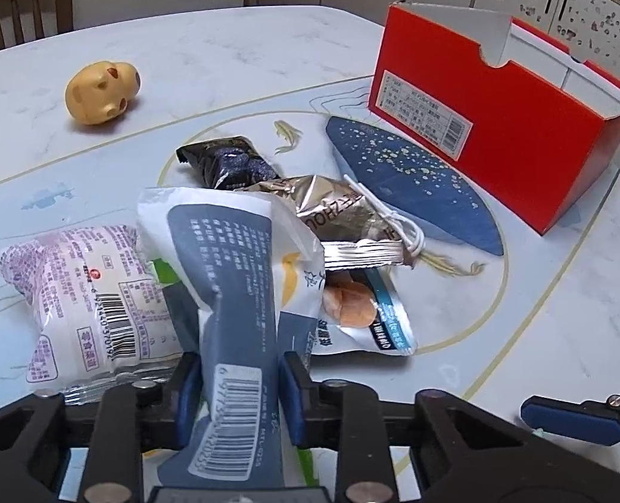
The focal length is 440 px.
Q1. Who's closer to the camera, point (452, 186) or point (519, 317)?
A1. Point (519, 317)

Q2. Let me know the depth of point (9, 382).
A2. 16.4 centimeters

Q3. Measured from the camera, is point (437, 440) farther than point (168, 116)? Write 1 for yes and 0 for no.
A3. 0

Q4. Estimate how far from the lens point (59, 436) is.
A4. 7.7 centimeters

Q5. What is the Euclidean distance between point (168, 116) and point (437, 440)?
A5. 34.1 centimeters

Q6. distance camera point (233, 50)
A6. 48.2 centimeters

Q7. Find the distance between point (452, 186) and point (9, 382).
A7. 33.5 centimeters

